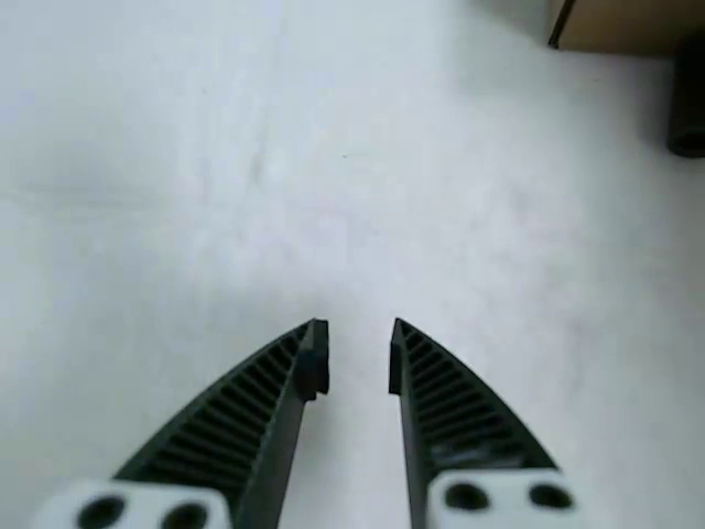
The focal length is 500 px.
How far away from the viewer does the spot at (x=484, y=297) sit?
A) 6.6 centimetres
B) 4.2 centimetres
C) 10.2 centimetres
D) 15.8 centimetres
D
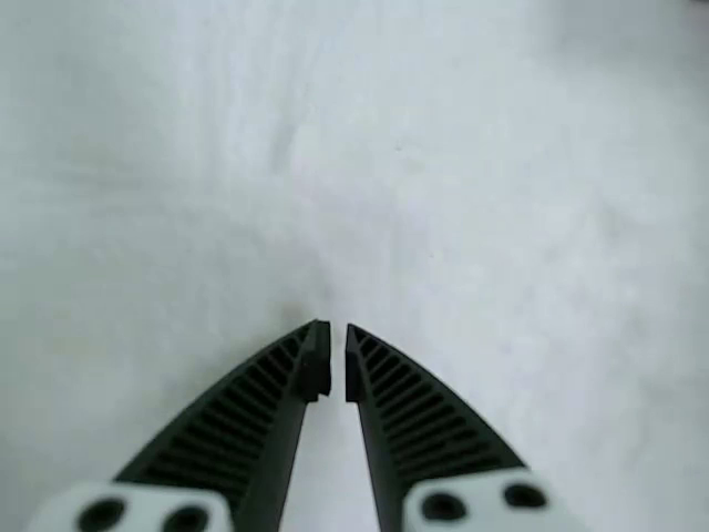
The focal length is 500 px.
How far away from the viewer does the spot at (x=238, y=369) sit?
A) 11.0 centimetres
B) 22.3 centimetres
A
